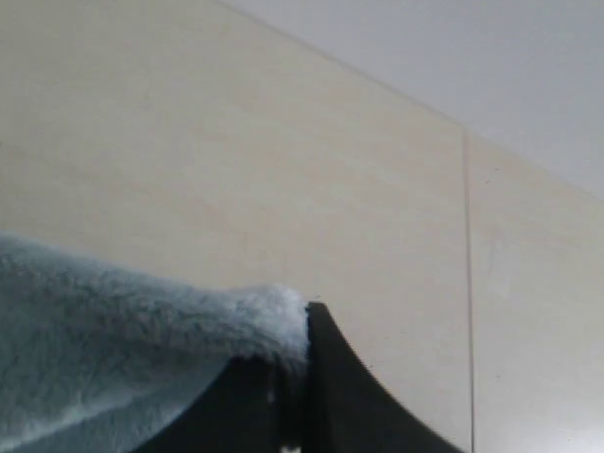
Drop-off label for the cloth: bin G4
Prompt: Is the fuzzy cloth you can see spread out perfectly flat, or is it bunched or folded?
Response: The cloth is bunched or folded rather than perfectly flat.

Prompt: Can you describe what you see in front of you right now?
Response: I see a pale wooden surface with a thin dark seam running across it, and a plain light area beyond its edge. A soft, fuzzy blue-grey cloth lies at the lower left, next to a dark shape at the bottom that may be part of my gripper. The picture is somewhat blurry.

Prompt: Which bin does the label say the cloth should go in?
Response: The label says the cloth should go in bin G4.

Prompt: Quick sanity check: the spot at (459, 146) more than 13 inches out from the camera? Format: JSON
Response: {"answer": true}

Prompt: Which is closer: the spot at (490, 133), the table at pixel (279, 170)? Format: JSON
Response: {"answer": "table at pixel (279, 170)"}

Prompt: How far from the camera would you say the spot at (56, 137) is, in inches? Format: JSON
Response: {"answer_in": 15.3}

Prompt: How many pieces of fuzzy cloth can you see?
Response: Just one.

